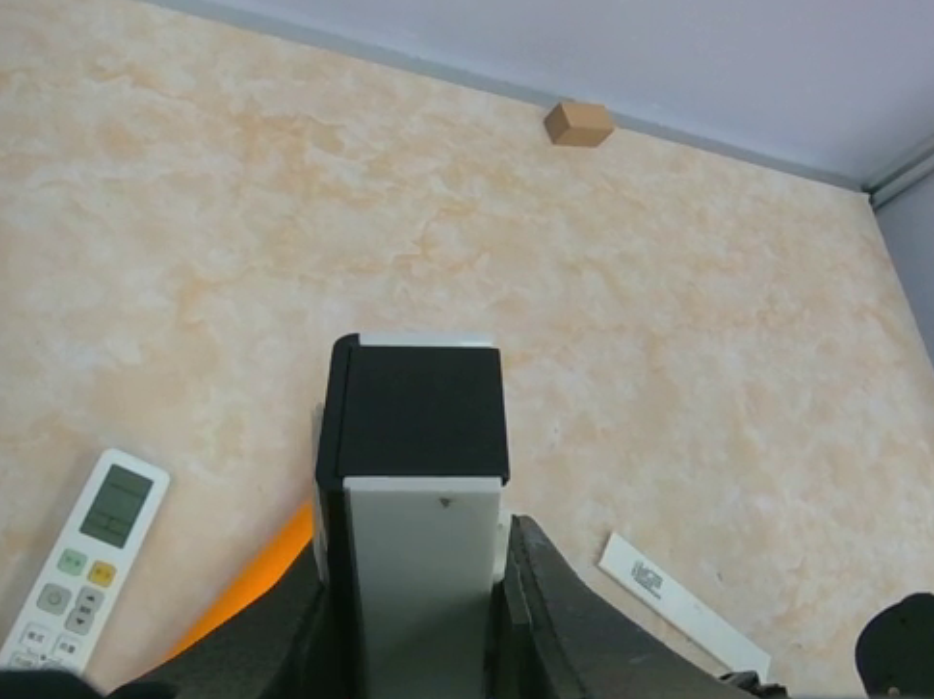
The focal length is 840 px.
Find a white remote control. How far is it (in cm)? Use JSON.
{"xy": [64, 611], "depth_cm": 37.0}
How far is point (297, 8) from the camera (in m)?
0.60
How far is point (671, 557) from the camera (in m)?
0.57
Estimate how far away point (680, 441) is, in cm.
62.3
